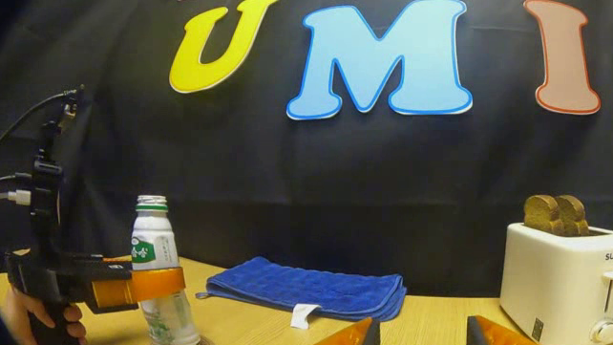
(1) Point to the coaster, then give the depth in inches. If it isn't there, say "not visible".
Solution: not visible
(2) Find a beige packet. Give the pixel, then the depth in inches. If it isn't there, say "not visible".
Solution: not visible
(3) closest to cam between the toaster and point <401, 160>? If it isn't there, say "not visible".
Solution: the toaster
